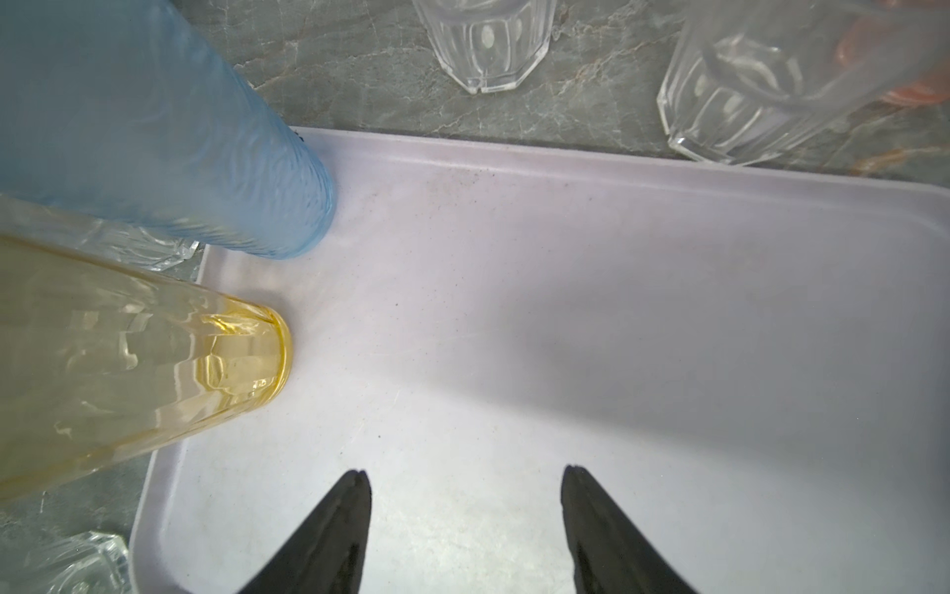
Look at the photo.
(1) The tall ribbed blue tumbler at column 140, row 137 right of the gripper?
Solution: No.
(2) Depth of the tray at column 681, row 326 from the viewer?
Solution: About 6.2 inches.
(3) How should I move, left or right, to get my gripper in line with the tray at column 681, row 326?
Solution: Right.
(4) Does pointing the jaws straight at the tall ribbed blue tumbler at column 140, row 137 require an upward or a downward shift in the gripper camera image?
Solution: Up.
(5) gripper pushed 3 inches where it points... still short of the tall ribbed blue tumbler at column 140, row 137?
Solution: No.
(6) In the camera on the hand, the tray at column 681, row 326 is how much up or down from the gripper center line?
Solution: 0.2 inches up.
